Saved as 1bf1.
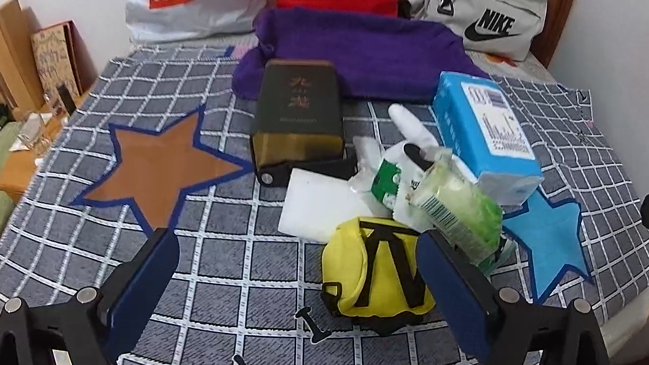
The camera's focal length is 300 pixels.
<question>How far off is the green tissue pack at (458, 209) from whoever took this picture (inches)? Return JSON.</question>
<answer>{"result_in": 7.1}</answer>
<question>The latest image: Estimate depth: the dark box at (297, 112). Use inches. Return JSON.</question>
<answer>{"result_in": 10.3}</answer>
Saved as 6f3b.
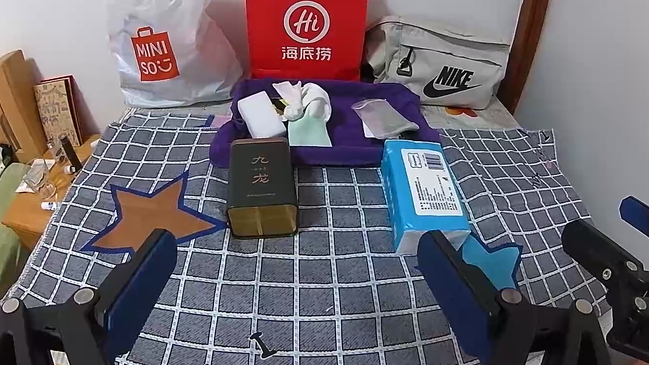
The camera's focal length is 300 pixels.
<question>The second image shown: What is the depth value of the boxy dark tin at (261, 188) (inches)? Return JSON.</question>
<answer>{"result_in": 13.2}</answer>
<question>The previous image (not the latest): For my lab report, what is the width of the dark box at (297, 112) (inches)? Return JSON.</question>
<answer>{"result_in": 3.0}</answer>
